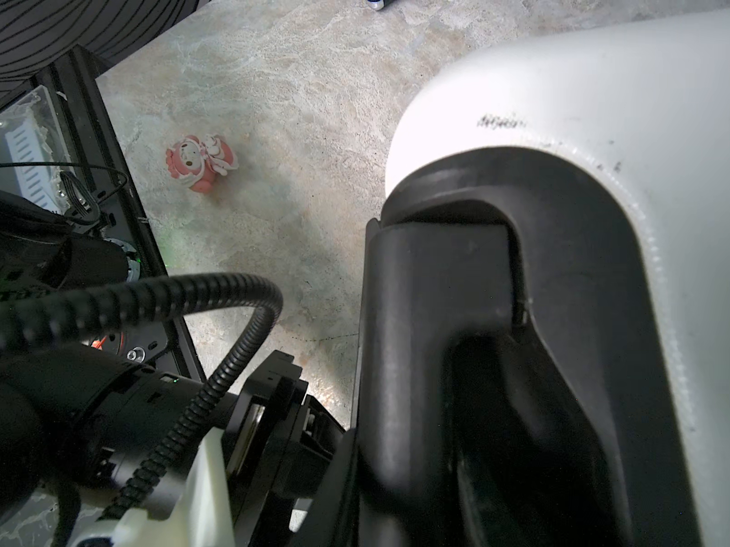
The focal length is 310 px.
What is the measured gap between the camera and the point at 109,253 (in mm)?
328

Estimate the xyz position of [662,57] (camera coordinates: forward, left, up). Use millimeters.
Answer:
(55, -60, 41)

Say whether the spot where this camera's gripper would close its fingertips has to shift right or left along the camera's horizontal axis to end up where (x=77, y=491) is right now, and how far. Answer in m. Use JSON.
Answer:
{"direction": "left", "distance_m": 0.124}

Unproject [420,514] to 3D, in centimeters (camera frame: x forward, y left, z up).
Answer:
(6.1, -1.1, -4.5)

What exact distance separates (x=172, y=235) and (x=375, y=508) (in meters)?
0.36

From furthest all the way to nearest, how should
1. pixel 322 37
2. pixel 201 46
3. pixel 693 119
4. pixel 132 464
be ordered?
pixel 201 46, pixel 322 37, pixel 132 464, pixel 693 119

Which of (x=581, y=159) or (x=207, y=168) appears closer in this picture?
(x=581, y=159)

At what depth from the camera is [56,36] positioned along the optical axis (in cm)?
42.8

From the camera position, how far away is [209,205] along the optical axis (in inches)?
13.80

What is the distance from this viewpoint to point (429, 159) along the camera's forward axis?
0.255ft

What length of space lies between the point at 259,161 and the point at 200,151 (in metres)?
0.06

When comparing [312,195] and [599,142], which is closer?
[599,142]

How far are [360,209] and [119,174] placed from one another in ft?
0.94

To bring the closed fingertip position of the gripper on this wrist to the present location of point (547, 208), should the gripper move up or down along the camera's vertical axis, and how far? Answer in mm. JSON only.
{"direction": "up", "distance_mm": 63}

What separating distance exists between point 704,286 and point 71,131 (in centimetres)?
57.4

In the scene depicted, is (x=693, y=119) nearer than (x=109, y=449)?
Yes

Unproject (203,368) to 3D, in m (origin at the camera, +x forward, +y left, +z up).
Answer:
(0.322, 0.156, -0.086)

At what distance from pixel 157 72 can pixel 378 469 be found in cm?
49.6

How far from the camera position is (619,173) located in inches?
2.24

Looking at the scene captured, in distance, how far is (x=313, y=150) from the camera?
333 mm

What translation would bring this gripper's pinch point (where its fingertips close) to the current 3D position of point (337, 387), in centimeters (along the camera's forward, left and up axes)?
(19.2, 3.5, -4.8)

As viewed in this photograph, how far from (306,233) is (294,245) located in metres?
0.02

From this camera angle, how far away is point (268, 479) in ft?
0.45

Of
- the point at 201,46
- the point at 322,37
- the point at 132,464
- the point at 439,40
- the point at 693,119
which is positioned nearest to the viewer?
the point at 693,119

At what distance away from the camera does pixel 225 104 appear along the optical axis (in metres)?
0.37

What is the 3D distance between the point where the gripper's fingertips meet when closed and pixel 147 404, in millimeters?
116

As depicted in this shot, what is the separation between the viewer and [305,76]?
0.35 m
